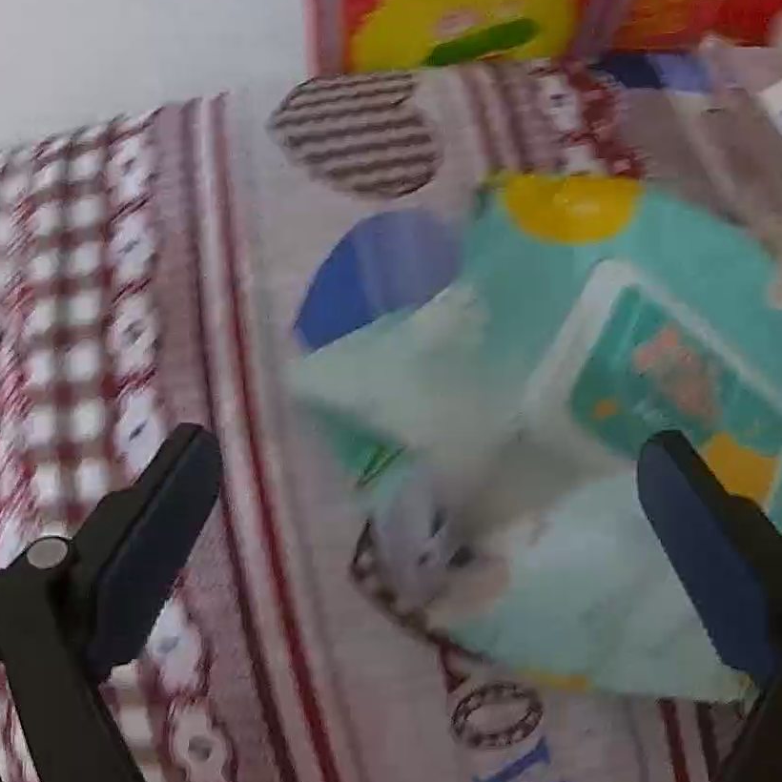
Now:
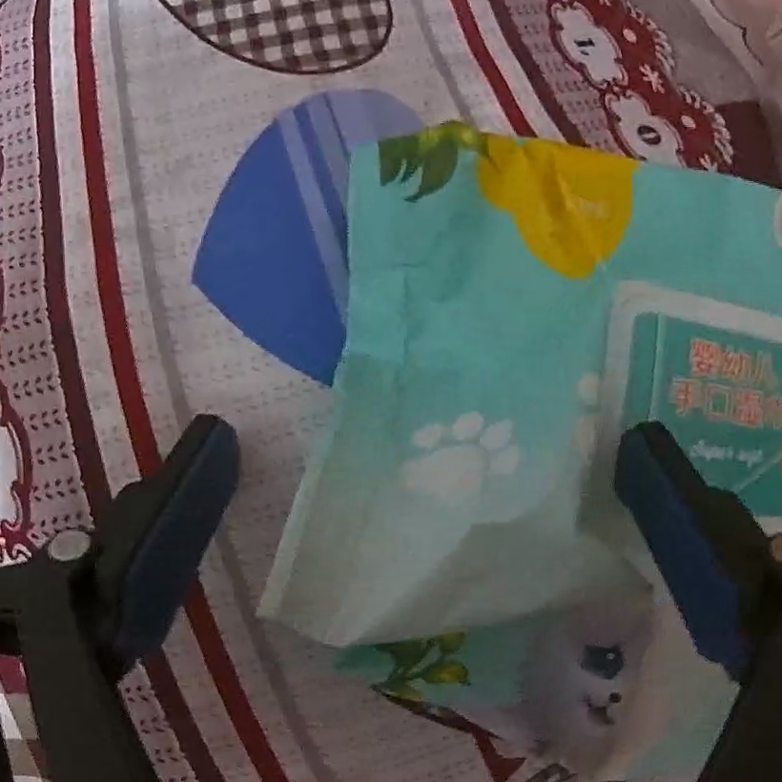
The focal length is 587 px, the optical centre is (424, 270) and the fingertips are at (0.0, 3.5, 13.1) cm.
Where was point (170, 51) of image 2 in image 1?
[282, 170]
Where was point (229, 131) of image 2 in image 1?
[321, 232]
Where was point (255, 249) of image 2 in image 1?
[334, 313]
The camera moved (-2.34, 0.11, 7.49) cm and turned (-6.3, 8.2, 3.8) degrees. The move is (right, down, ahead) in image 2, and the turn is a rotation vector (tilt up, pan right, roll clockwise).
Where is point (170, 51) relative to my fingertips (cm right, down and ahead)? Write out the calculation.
In image 1: (282, 170)
Lens distortion: too large to triangulate
Estimated depth ≈ 15.1 cm
Right of the camera ≈ -7.4 cm
Down from the camera ≈ -6.4 cm
Offset = (right, down, depth) − fingertips = (-7.4, -6.4, 15.1) − (0.0, 3.5, 13.1) = (-7.4, -9.9, 2.0) cm
Between the fingers? no
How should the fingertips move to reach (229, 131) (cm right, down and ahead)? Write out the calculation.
In image 1: (321, 232)
Lens distortion: too large to triangulate
Estimated depth ≈ 14.8 cm
Right of the camera ≈ -5.2 cm
Down from the camera ≈ -3.7 cm
Offset = (right, down, depth) − fingertips = (-5.2, -3.7, 14.8) − (0.0, 3.5, 13.1) = (-5.2, -7.2, 1.7) cm
Between the fingers? no
